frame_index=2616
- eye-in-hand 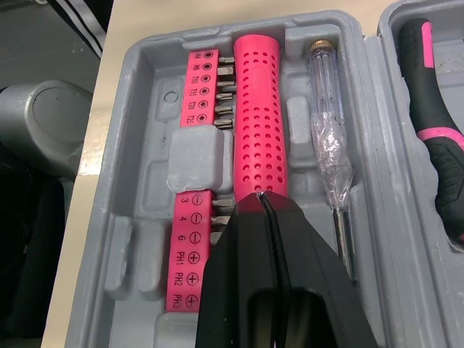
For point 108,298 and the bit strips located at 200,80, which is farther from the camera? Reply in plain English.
The bit strips located at 200,80.
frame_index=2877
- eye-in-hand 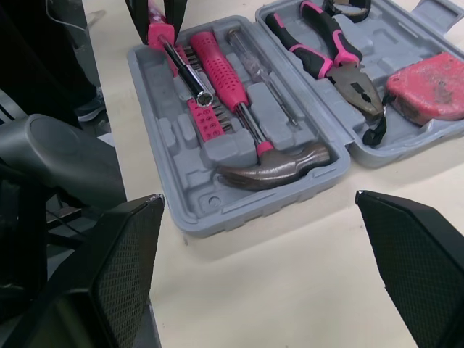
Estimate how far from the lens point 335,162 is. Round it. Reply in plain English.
18 centimeters or so.
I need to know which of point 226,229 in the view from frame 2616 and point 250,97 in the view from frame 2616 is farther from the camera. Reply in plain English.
I'd go with point 250,97 in the view from frame 2616.
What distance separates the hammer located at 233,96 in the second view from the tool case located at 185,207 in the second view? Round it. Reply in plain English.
My estimate is 10 centimeters.
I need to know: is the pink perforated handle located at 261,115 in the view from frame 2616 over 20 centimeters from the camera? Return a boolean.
false
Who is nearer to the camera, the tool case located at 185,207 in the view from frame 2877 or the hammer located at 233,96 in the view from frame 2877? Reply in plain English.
Looks like the tool case.
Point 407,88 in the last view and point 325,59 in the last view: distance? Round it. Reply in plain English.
The distance is about 7 centimeters.
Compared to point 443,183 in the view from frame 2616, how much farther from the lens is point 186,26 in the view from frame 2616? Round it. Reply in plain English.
It's 8 centimeters deeper.
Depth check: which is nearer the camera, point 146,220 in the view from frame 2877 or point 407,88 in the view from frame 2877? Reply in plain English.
Point 146,220 in the view from frame 2877, by the look of it.
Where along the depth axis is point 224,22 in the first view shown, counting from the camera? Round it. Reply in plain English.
It's 18 centimeters away.
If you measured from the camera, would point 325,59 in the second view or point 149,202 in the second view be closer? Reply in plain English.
Point 149,202 in the second view is nearer the lens.
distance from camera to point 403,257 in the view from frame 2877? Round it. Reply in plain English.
Around 7 centimeters.
